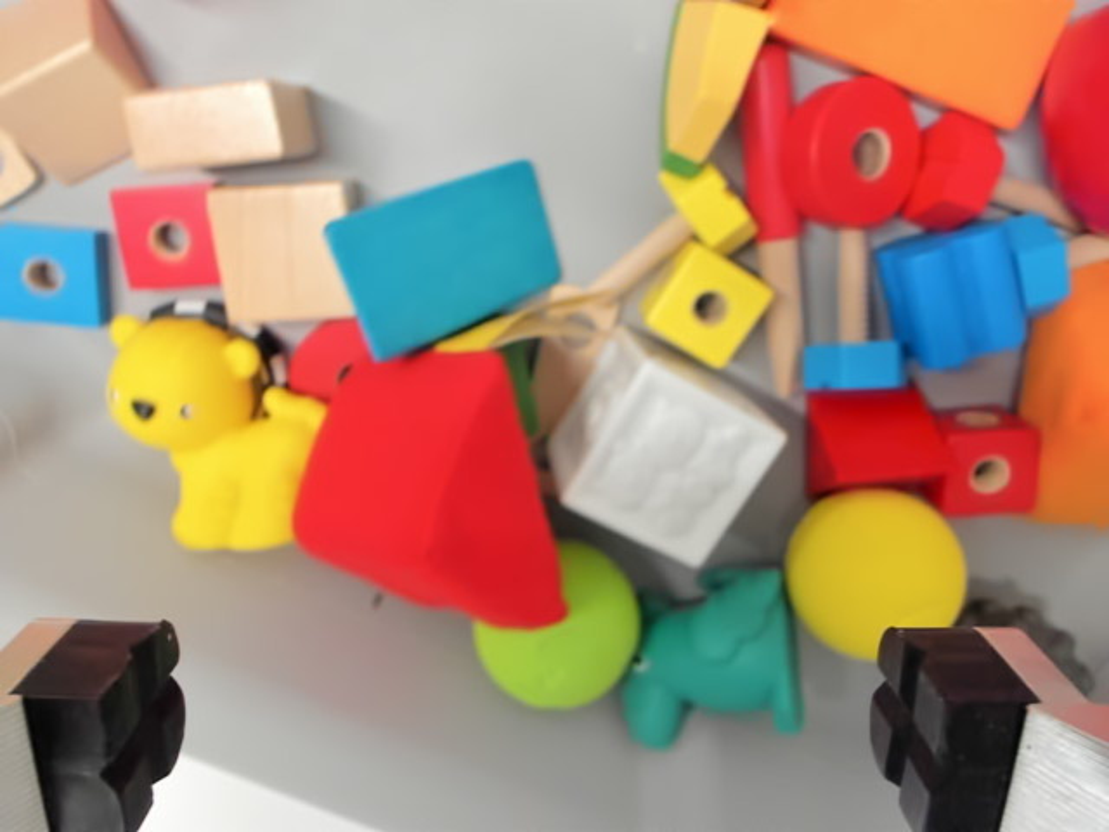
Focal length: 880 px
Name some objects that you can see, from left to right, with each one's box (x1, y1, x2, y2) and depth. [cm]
1. blue block with hole: [0, 224, 109, 328], 31.5 cm
2. natural wooden block: [0, 0, 149, 184], 27.3 cm
3. yellow lion toy: [107, 302, 326, 551], 29.1 cm
4. red block: [111, 182, 220, 289], 31.1 cm
5. natural wooden block: [125, 80, 317, 172], 26.2 cm
6. natural wooden block: [208, 182, 353, 322], 29.6 cm
7. red block: [289, 319, 369, 402], 31.3 cm
8. red block: [295, 352, 567, 629], 25.1 cm
9. blue rectangular block: [326, 161, 560, 361], 27.6 cm
10. green ball: [475, 541, 641, 711], 30.2 cm
11. white textured cube: [549, 329, 787, 567], 28.1 cm
12. teal elephant toy: [622, 569, 804, 749], 30.9 cm
13. yellow cube with hole: [641, 243, 773, 369], 30.8 cm
14. yellow cube with hole: [660, 165, 757, 255], 28.4 cm
15. orange block: [771, 0, 1074, 128], 28.2 cm
16. yellow ball: [785, 491, 967, 660], 30.0 cm
17. blue block with hole: [804, 341, 908, 392], 29.9 cm
18. red block: [807, 387, 950, 497], 31.4 cm
19. red block: [925, 407, 1040, 517], 31.0 cm
20. orange block: [1021, 262, 1109, 527], 30.1 cm

